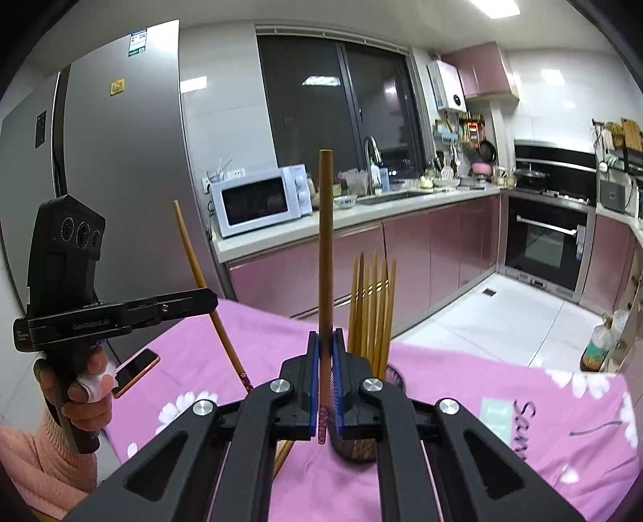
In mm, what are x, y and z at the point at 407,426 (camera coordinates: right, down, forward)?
(23, 41, 56)

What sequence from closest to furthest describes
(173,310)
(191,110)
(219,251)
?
1. (173,310)
2. (219,251)
3. (191,110)

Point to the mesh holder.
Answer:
(396, 376)

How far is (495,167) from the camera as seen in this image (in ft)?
5.903

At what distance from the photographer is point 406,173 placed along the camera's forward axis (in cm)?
197.3

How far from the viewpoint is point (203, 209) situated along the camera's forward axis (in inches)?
48.90

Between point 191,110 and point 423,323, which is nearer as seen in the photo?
point 191,110

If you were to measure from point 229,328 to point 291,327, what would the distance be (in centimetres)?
14.9

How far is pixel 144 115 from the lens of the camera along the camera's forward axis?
0.488m

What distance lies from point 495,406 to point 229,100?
1.672 metres

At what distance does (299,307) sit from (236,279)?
0.303 meters

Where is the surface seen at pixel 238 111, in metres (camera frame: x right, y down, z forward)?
(-0.489, -0.978, 1.150)

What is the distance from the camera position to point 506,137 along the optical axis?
1612 mm

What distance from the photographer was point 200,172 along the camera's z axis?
116.6 centimetres

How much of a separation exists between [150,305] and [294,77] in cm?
180.0

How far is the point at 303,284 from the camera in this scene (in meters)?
1.031

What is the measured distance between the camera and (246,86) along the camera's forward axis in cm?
110.5

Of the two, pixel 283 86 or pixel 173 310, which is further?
pixel 283 86
